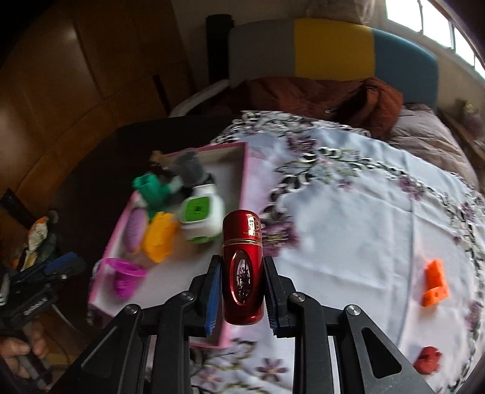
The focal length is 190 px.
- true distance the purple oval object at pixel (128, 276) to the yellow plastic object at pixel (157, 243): 2.2 inches
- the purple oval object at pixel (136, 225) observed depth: 9.0 inches
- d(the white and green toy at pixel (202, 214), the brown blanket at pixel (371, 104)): 23.5 inches
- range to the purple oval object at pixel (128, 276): 7.3 inches
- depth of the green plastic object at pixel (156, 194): 10.1 inches
